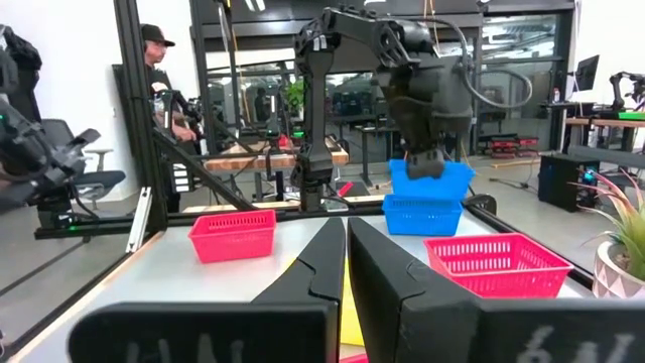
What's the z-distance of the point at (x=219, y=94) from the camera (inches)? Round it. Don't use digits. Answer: One hundred thirty-six inches.
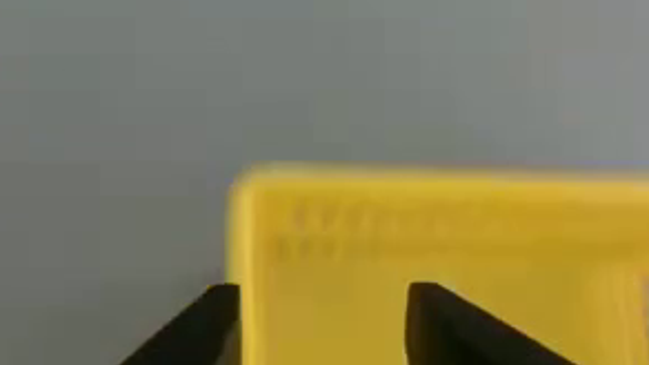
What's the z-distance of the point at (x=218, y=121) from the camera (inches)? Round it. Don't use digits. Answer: Nine inches.
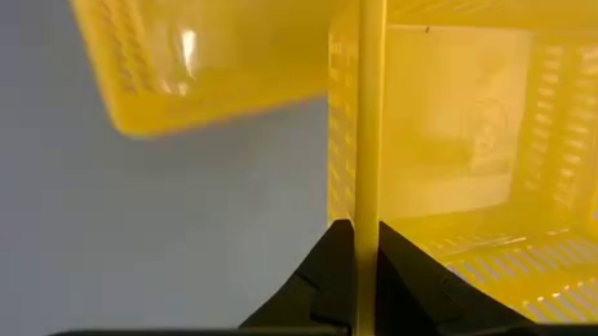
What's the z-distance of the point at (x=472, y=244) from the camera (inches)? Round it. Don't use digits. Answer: Eight inches.
